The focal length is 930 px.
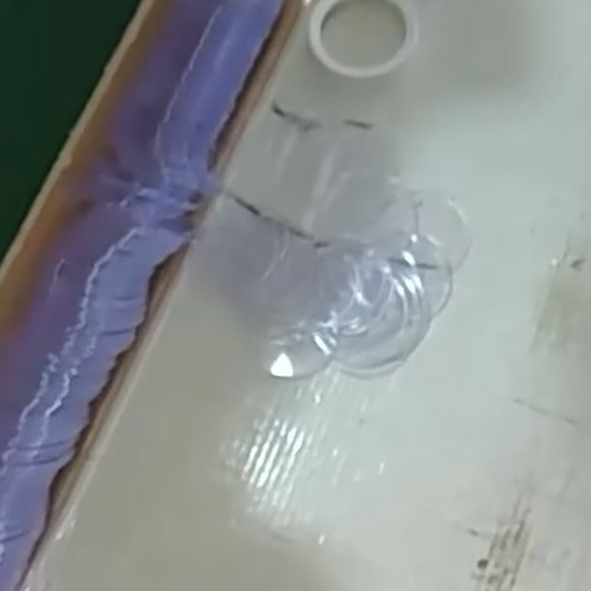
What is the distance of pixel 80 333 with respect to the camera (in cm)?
39.5

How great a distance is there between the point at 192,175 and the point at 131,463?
0.128 meters

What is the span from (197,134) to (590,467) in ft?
0.742

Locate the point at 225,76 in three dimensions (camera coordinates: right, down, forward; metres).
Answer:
(-0.032, -0.101, 0.438)

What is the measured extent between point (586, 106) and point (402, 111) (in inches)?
3.50

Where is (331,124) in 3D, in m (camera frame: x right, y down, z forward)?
(0.017, -0.082, 0.453)

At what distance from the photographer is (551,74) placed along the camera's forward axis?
447 millimetres

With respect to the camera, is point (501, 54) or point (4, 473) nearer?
point (4, 473)

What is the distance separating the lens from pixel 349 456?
1.331 ft

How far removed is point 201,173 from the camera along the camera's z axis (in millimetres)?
420

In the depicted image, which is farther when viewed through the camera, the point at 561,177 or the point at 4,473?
the point at 561,177

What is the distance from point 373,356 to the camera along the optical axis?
41.5cm

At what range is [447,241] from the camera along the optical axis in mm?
426

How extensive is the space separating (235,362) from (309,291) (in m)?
0.046

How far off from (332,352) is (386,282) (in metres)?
0.040

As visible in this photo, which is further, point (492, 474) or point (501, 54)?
point (501, 54)

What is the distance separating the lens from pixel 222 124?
43.6 cm

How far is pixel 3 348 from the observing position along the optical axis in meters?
0.394

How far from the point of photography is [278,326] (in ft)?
1.383

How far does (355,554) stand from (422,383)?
7.9cm

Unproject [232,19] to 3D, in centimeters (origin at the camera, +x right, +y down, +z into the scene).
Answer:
(-2.8, -12.7, 43.9)
